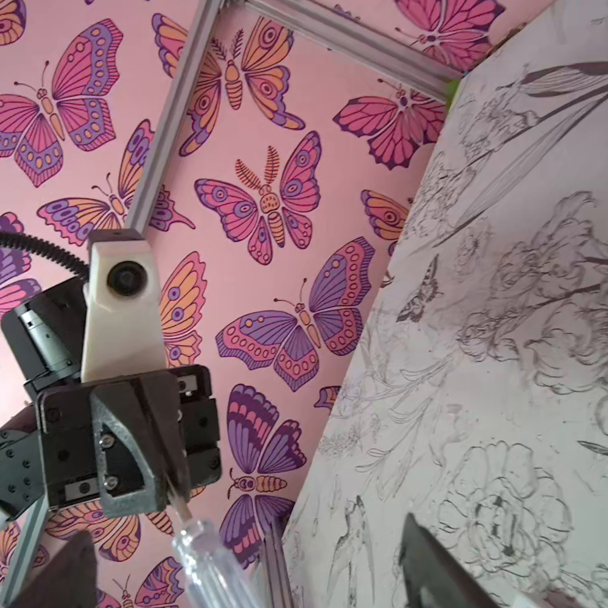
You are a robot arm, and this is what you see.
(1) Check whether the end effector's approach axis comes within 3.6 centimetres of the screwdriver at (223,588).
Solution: yes
